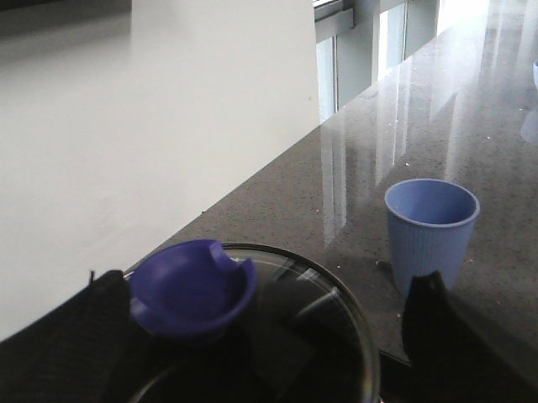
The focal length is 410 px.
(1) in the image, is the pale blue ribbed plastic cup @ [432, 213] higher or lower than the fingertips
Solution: Higher.
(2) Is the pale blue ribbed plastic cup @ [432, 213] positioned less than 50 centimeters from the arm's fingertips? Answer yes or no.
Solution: Yes.
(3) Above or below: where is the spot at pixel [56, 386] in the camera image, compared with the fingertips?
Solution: Below.
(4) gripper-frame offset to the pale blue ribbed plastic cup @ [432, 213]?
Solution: 17.2 centimeters to the right, 10.6 centimeters down, 29.1 centimeters forward.
